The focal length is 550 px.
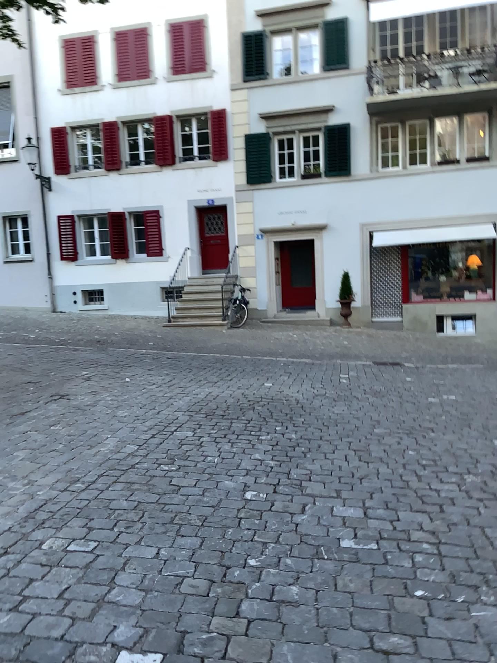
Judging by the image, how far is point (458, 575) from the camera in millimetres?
2461

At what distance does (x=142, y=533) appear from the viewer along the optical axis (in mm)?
2844

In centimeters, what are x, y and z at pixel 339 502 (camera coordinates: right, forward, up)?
(54, 325, -105)

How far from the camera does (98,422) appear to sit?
4945 millimetres

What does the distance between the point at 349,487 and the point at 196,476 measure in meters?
1.00

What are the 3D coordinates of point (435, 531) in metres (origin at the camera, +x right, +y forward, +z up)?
(0.98, 2.88, -1.08)

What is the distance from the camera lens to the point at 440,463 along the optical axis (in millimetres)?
3943

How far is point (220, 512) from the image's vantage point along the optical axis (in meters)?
3.10

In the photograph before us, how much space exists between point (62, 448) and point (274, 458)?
1.63 meters

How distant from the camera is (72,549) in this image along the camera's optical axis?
105 inches

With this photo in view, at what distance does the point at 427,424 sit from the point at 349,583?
285 centimetres

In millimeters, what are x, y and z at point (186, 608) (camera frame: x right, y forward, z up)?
(-243, 2201, -1132)

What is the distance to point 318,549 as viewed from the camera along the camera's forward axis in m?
2.68

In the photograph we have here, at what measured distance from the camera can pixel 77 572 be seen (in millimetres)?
2463

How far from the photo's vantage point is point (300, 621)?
2121 mm

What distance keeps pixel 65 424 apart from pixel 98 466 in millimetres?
1167
